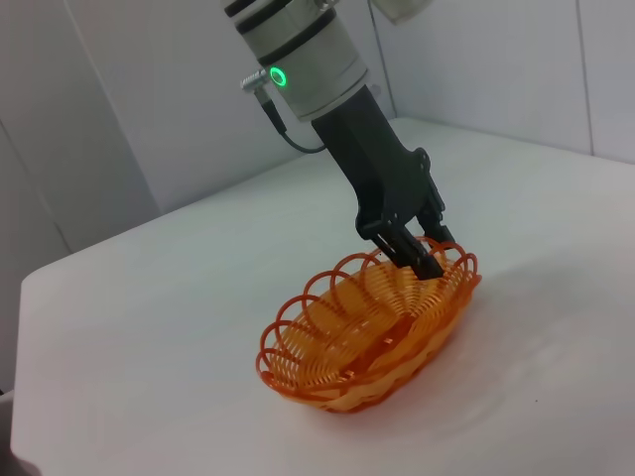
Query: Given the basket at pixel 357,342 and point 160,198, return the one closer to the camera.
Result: That's the basket at pixel 357,342.
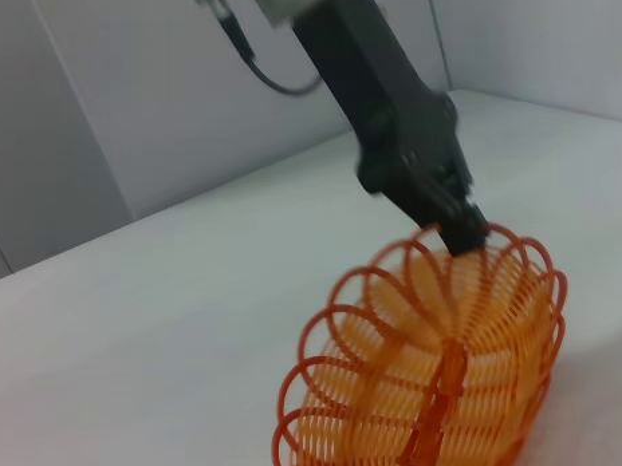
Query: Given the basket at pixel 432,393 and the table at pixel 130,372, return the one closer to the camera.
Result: That's the basket.
